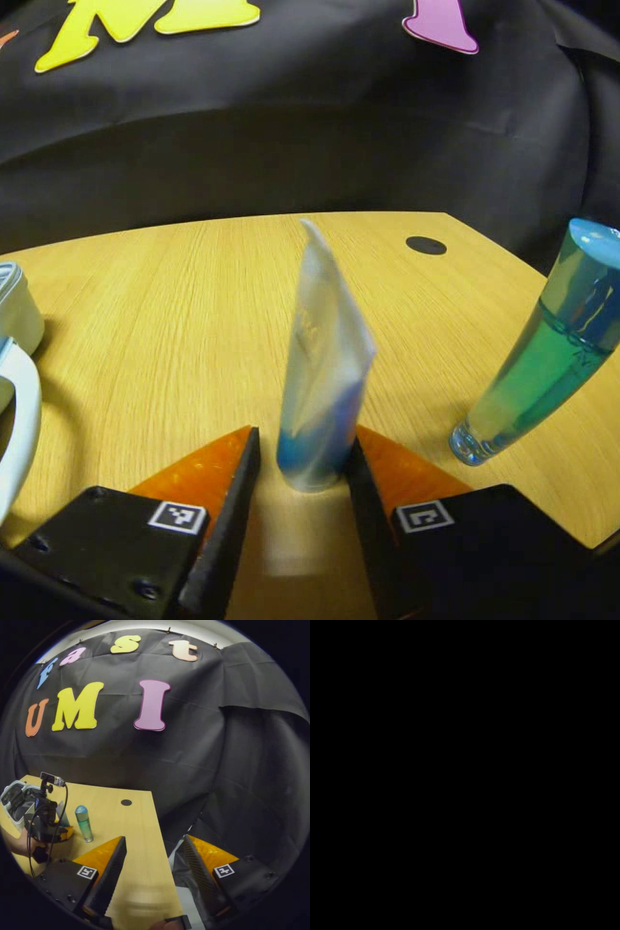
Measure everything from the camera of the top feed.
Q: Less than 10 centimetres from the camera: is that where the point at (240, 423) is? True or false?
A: false
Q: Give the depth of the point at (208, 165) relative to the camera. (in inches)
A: approx. 14 inches
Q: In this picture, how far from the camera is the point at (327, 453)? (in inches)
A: approx. 4 inches
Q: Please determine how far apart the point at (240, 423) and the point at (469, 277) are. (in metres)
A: approx. 0.28 metres
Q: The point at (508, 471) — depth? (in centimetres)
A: approx. 12 centimetres
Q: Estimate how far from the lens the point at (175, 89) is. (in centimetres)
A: approx. 27 centimetres
